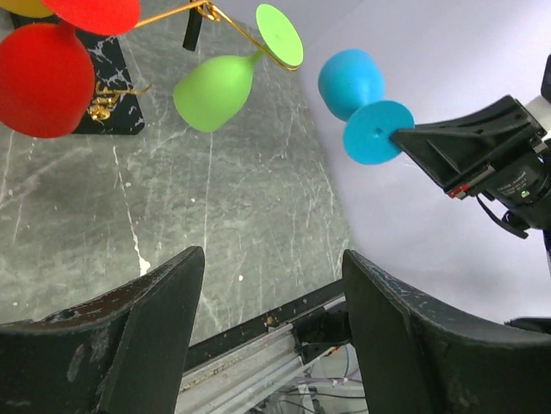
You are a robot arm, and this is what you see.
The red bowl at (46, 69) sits 27.0 centimeters from the camera.
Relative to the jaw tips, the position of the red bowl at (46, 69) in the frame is higher.
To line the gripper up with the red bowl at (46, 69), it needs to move 18.8 centimeters to the left.
